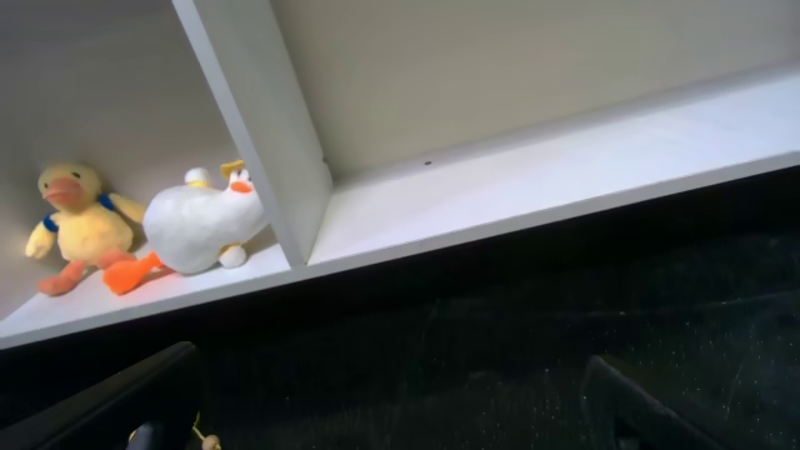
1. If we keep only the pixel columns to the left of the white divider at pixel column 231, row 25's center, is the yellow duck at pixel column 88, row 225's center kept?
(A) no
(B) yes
(B) yes
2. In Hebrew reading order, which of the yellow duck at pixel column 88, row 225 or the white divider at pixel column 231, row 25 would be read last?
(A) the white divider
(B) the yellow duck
(B) the yellow duck
